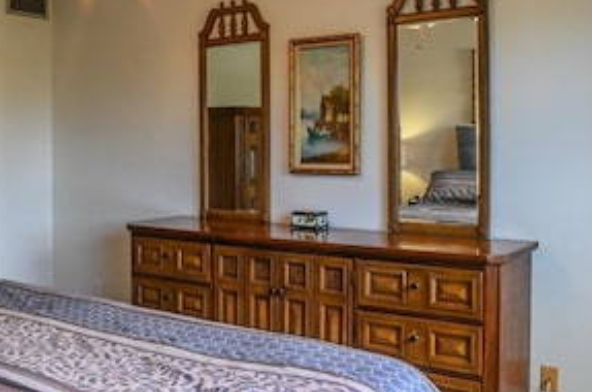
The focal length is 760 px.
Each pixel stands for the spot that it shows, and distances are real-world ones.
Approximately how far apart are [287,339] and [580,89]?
1940 mm

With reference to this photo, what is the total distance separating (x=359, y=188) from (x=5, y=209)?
2.47 m

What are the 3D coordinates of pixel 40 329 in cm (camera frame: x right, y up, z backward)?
(-74, -39, -213)

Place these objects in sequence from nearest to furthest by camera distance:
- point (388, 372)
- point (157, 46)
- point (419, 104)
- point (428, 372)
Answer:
point (388, 372) < point (428, 372) < point (419, 104) < point (157, 46)

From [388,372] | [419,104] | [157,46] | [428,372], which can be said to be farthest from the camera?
[157,46]

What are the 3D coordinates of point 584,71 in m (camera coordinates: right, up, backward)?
(1.19, 0.51, -3.36)

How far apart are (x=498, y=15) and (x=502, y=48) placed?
148 millimetres

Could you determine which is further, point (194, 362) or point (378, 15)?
point (378, 15)

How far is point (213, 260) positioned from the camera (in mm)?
3647

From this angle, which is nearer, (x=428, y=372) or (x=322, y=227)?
(x=428, y=372)

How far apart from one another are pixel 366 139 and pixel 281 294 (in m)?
0.95

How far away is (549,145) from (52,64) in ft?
11.1

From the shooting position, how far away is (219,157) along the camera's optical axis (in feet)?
14.3

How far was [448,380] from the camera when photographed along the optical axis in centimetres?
304

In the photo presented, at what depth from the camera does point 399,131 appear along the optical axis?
3752 mm

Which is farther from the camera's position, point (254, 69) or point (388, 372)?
point (254, 69)

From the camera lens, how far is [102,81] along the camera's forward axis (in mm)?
4931

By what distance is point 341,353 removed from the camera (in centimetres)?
194

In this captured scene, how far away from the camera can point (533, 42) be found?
347 cm

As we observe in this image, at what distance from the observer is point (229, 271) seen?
360 cm

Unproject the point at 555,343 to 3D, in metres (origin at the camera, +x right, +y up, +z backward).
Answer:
(1.13, -0.65, -3.43)

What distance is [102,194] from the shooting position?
4933mm

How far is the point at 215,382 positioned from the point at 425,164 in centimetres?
223
